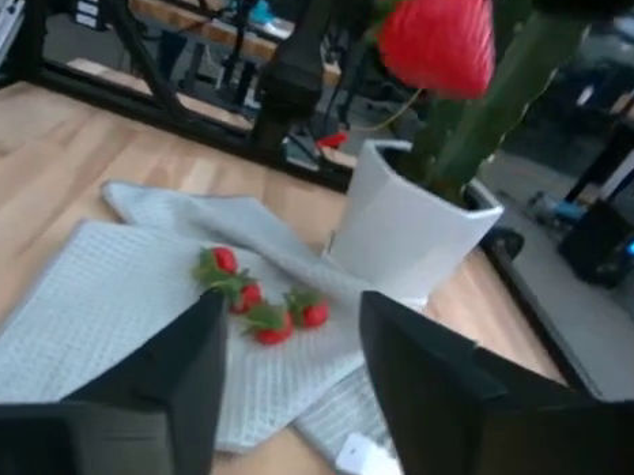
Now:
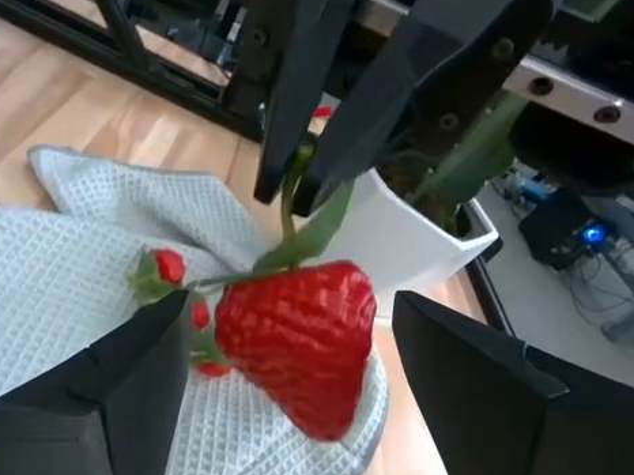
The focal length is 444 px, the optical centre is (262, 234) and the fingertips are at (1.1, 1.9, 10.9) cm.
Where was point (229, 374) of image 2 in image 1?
[286, 339]
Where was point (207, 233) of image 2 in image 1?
[250, 237]
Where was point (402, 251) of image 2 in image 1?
[417, 229]
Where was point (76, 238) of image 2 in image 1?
[148, 243]
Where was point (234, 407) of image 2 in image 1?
[291, 364]
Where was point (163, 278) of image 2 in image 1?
[221, 268]
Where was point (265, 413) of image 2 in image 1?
[319, 367]
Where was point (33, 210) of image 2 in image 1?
[113, 224]
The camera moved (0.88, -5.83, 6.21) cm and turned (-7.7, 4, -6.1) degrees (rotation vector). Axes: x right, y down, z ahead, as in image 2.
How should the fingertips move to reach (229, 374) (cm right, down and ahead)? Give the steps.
Same point in image 1: (286, 339)
Lens distortion: small
Corrected for the turn = (286, 339) rotated by (7.7, -4, 6.1) degrees = (247, 278)
Disparity in y = 278 − 374 = -96 px
Pixels from centre = 278 − 234 = 44 px
Depth = (focal length × move down − pixels from centre × move ahead) ÷ disparity = (444 × (-5.83) − 44 × 6.21) ÷ (-96) = (-2588.52 − 273.24) ÷ (-96) = -2861.76 ÷ (-96) = 29.8 cm
Right of the camera = (x − centre x) × depth ÷ focal length = (229 − 262) × 29.8 ÷ 444 = -2.2 cm
Down from the camera = (y − centre y) × depth ÷ focal length = (374 − 234) × 29.8 ÷ 444 = 9.4 cm
Offset = (right, down, depth) − fingertips = (-2.2, 9.4, 29.8) − (1.1, 1.9, 10.9) = (-3.3, 7.5, 18.9) cm
Is that point where the fingertips would close? no
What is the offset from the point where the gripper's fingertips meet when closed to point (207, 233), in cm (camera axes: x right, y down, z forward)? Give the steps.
Same point in image 1: (250, 237)
Lens distortion: small
Corrected for the turn = (250, 237) rotated by (7.7, -4, 6.1) degrees = (222, 174)
Disparity in y = 174 − 233 = -59 px
Pixels from centre = 174 − 234 = -60 px
Depth = (focal length × move down − pixels from centre × move ahead) ÷ disparity = (444 × (-5.83) − (-60) × 6.21) ÷ (-59) = (-2588.52 − (-372.6)) ÷ (-59) = -2215.92 ÷ (-59) = 37.6 cm
Right of the camera = (x − centre x) × depth ÷ focal length = (207 − 262) × 37.6 ÷ 444 = -4.7 cm
Down from the camera = (y − centre y) × depth ÷ focal length = (233 − 234) × 37.6 ÷ 444 = -0.1 cm
Offset = (right, down, depth) − fingertips = (-4.7, -0.1, 37.6) − (1.1, 1.9, 10.9) = (-5.8, -2.0, 26.7) cm
Is that point where the fingertips would close? no
